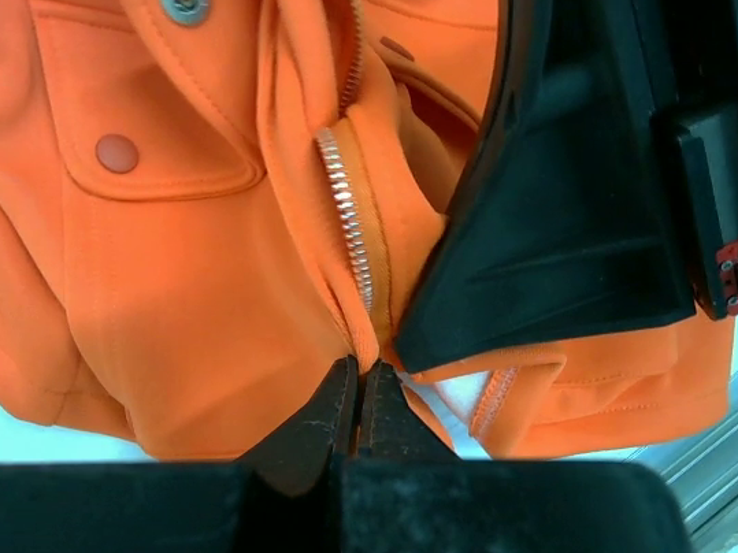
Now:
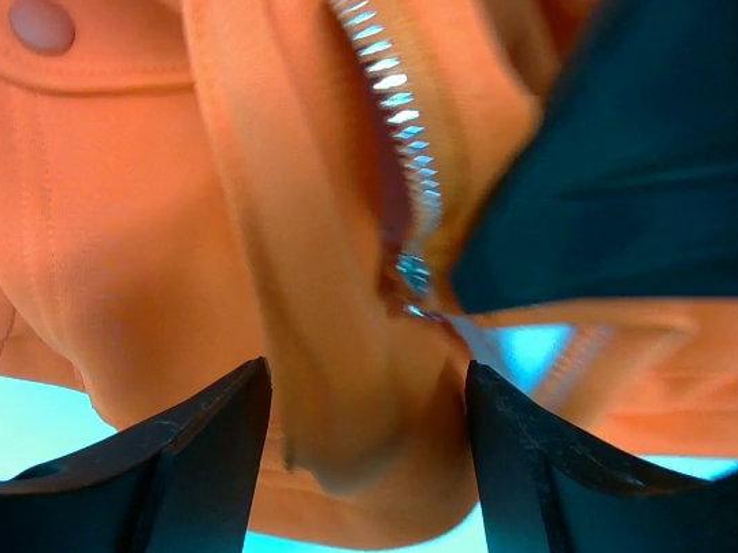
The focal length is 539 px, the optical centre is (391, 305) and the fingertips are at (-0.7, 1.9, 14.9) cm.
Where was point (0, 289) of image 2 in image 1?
[70, 349]
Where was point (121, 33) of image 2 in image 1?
[170, 157]
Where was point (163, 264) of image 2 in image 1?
[192, 324]
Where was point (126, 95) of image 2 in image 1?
[172, 199]
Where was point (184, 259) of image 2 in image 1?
[207, 320]
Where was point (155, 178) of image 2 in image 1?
[190, 259]
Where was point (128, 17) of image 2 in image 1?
[176, 146]
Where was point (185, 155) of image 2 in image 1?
[212, 241]
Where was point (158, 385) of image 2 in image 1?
[188, 420]
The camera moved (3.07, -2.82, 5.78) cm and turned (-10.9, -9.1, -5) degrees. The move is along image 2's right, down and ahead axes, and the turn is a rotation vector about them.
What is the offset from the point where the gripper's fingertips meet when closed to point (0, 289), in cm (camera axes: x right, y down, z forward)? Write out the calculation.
Same point in image 1: (70, 349)
Lens distortion: small
Corrected for the turn = (70, 349) rotated by (10.9, 9.1, 5) degrees = (177, 224)
Disparity in x = 177 - 0 = 177 px
Pixels from centre = 177 - 391 = -214 px
Depth = (focal length * move right - pixels from centre * move ahead) / disparity = (539 * 3.07 - (-214) * 5.78) / 177 = (1654.73 - (-1236.92)) / 177 = 2891.65 / 177 = 16.3 cm
Right of the camera: about -12.0 cm
Down from the camera: about -0.5 cm
From the fingertips = (right, down, depth) - fingertips = (-12.0, -0.5, 16.3) - (-0.7, 1.9, 14.9) = (-11.3, -2.4, 1.4) cm
Between the fingers? no
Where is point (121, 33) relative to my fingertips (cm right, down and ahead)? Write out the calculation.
Same point in image 1: (170, 157)
Lens distortion: small
Corrected for the turn = (170, 157) rotated by (10.9, 9.1, 5) degrees = (270, 34)
Disparity in x = 270 - 121 = 149 px
Pixels from centre = 270 - 391 = -121 px
Depth = (focal length * move right - pixels from centre * move ahead) / disparity = (539 * 3.07 - (-121) * 5.78) / 149 = (1654.73 - (-699.38)) / 149 = 2354.11 / 149 = 15.8 cm
Right of the camera: about -8.0 cm
Down from the camera: about -8.1 cm
From the fingertips = (right, down, depth) - fingertips = (-8.0, -8.1, 15.8) - (-0.7, 1.9, 14.9) = (-7.3, -10.0, 0.9) cm
Between the fingers? no
